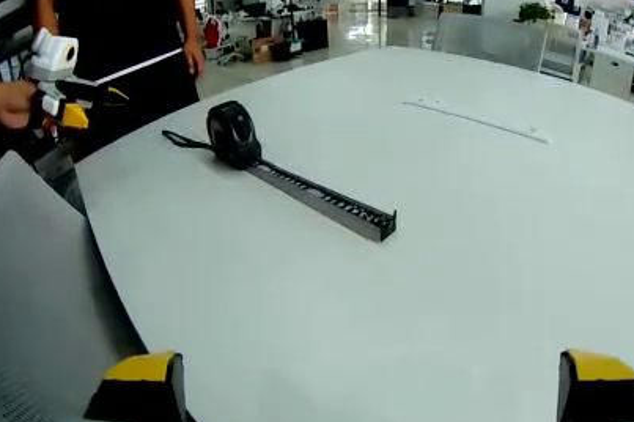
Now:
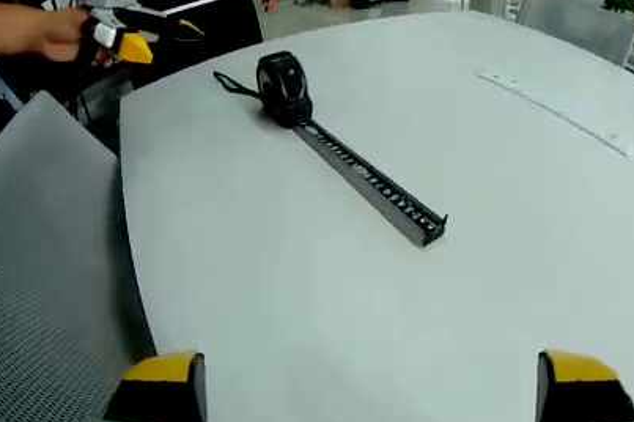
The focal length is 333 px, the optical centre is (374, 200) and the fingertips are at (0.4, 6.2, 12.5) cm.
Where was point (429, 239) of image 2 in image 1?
[385, 234]
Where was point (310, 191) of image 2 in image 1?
[271, 217]
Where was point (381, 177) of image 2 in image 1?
[333, 194]
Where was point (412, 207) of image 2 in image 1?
[365, 211]
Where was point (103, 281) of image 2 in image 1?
[92, 314]
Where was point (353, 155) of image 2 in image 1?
[305, 181]
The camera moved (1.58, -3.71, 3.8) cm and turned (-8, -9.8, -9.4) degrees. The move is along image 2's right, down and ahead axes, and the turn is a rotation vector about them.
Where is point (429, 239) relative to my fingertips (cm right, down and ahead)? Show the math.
In image 1: (385, 234)
Lens distortion: small
Corrected for the turn = (385, 234) rotated by (8, 9.8, 9.4) degrees = (441, 194)
Parallax in y = 194 − 239 = -45 px
Pixels from centre = 194 − 200 = -6 px
Depth = (focal length × move down − pixels from centre × move ahead) / parallax = (333 × (-3.71) − (-6) × 3.8) / (-45) = (-1235.43 − (-22.8)) / (-45) = -1212.63 / (-45) = 26.9 cm
Right of the camera = (x − centre x) × depth / focal length = (429 − 374) × 26.9 / 333 = 4.4 cm
Down from the camera = (y − centre y) × depth / focal length = (239 − 200) × 26.9 / 333 = 3.2 cm
Offset = (right, down, depth) − fingertips = (4.4, 3.2, 26.9) − (0.4, 6.2, 12.5) = (4.0, -3.0, 14.4) cm
Is that point where the fingertips would close? no
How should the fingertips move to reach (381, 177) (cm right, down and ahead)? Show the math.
In image 1: (333, 194)
Lens distortion: small
Corrected for the turn = (333, 194) rotated by (8, 9.8, 9.4) degrees = (395, 145)
Parallax in y = 145 − 177 = -32 px
Pixels from centre = 145 − 200 = -55 px
Depth = (focal length × move down − pixels from centre × move ahead) / parallax = (333 × (-3.71) − (-55) × 3.8) / (-32) = (-1235.43 − (-209)) / (-32) = -1026.43 / (-32) = 32.1 cm
Right of the camera = (x − centre x) × depth / focal length = (381 − 374) × 32.1 / 333 = 0.7 cm
Down from the camera = (y − centre y) × depth / focal length = (177 − 200) × 32.1 / 333 = -2.2 cm
Offset = (right, down, depth) − fingertips = (0.7, -2.2, 32.1) − (0.4, 6.2, 12.5) = (0.3, -8.4, 19.6) cm
Is that point where the fingertips would close? no
